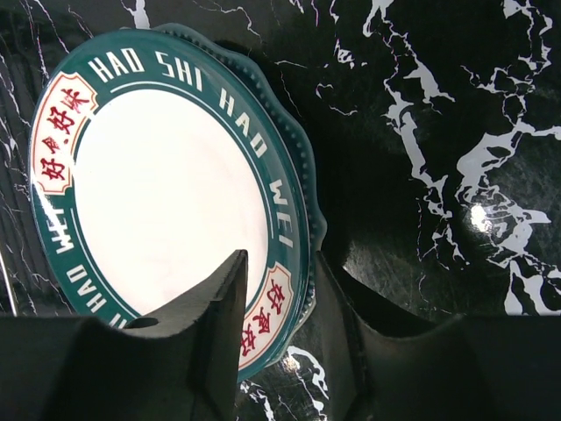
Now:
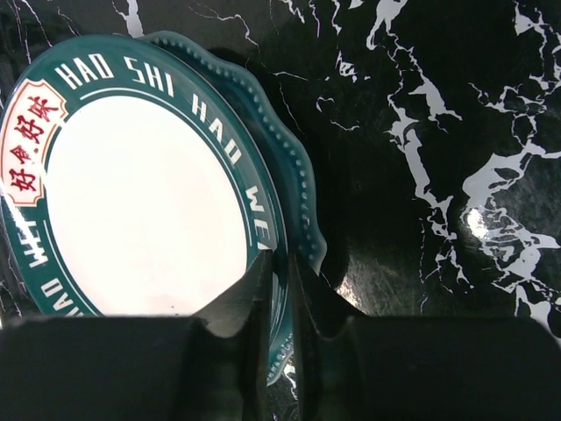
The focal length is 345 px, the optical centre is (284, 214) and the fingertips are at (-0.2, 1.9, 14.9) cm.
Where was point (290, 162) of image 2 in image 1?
[291, 145]
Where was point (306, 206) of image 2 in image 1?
[306, 187]
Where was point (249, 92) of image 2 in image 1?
[251, 79]
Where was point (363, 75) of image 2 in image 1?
[360, 62]
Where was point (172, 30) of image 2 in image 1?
[178, 22]
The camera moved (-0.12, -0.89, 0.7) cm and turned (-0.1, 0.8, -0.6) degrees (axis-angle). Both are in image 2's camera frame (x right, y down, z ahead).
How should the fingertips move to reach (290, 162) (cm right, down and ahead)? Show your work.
Match in image 1: (291, 145)
Lens distortion: small
Corrected for the turn = (291, 145) rotated by (0.1, -0.8, 0.6) degrees = (287, 144)
Shift in y = 144 − 162 = -18 px
Pixels from centre = 144 − 214 = -70 px
Depth = (focal length × move down − pixels from centre × move ahead) ÷ shift = (345 × (-0.89) − (-70) × 0.7) ÷ (-18) = (-307.05 − (-49)) ÷ (-18) = -258.05 ÷ (-18) = 14.3 cm
Right of the camera = (x − centre x) × depth ÷ focal length = (290 − 284) × 14.3 ÷ 345 = 0.2 cm
Down from the camera = (y − centre y) × depth ÷ focal length = (162 − 214) × 14.3 ÷ 345 = -2.2 cm
From the fingertips = (right, down, depth) − fingertips = (0.2, -2.2, 14.3) − (-0.2, 1.9, 14.9) = (0.4, -4.1, -0.6) cm
Between the fingers? no
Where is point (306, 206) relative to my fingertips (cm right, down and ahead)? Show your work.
Match in image 1: (306, 187)
Lens distortion: small
Corrected for the turn = (306, 187) rotated by (0.1, -0.8, 0.6) degrees = (301, 187)
Shift in y = 187 − 206 = -19 px
Pixels from centre = 187 − 214 = -27 px
Depth = (focal length × move down − pixels from centre × move ahead) ÷ shift = (345 × (-0.89) − (-27) × 0.7) ÷ (-19) = (-307.05 − (-18.9)) ÷ (-19) = -288.15 ÷ (-19) = 15.2 cm
Right of the camera = (x − centre x) × depth ÷ focal length = (306 − 284) × 15.2 ÷ 345 = 1.0 cm
Down from the camera = (y − centre y) × depth ÷ focal length = (206 − 214) × 15.2 ÷ 345 = -0.4 cm
From the fingertips = (right, down, depth) − fingertips = (1.0, -0.4, 15.2) − (-0.2, 1.9, 14.9) = (1.2, -2.3, 0.3) cm
Between the fingers? no
